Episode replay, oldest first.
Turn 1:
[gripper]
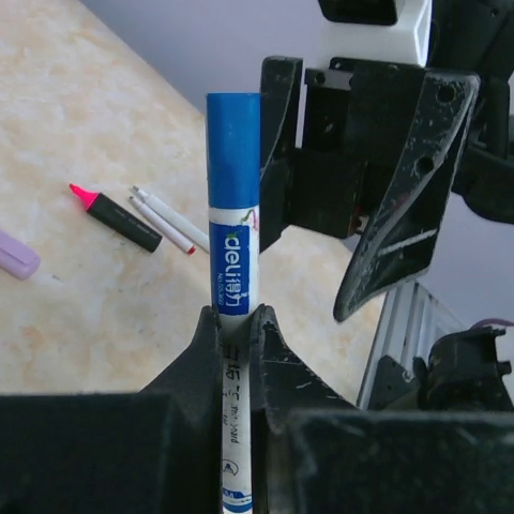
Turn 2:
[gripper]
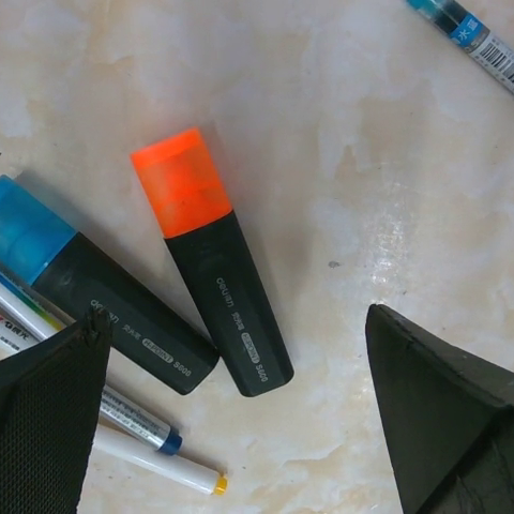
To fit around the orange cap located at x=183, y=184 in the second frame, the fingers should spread 1.0 inches.
